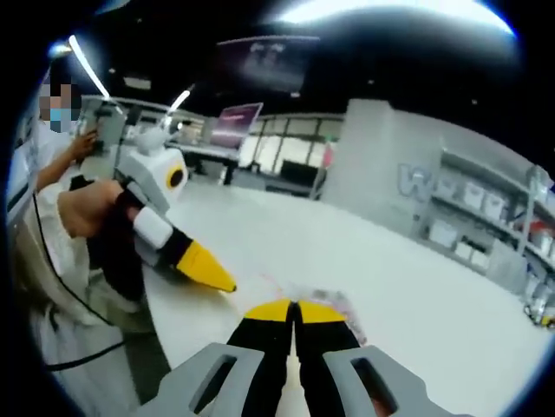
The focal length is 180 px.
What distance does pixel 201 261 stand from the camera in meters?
0.13

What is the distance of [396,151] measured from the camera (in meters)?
2.38

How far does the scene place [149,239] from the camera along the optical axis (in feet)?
0.35

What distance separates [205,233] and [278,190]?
2338mm

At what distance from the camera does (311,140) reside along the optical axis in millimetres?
4025

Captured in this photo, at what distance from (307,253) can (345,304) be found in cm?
14.0

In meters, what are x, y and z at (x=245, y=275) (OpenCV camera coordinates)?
(-0.052, 0.069, 0.205)

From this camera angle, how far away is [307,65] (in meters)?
0.57

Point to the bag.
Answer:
(342, 308)

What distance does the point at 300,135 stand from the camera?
4217 mm

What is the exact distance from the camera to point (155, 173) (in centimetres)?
14.4

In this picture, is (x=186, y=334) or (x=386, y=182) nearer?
(x=186, y=334)

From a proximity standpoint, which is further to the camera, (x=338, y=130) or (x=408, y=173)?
(x=338, y=130)

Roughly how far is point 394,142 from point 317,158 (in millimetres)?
1867

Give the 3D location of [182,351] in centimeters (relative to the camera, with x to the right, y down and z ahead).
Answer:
(-7.1, 8.9, 8.1)

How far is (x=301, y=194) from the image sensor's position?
2.92m

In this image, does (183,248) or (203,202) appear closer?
(183,248)

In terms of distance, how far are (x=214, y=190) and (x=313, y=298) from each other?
53.1 centimetres
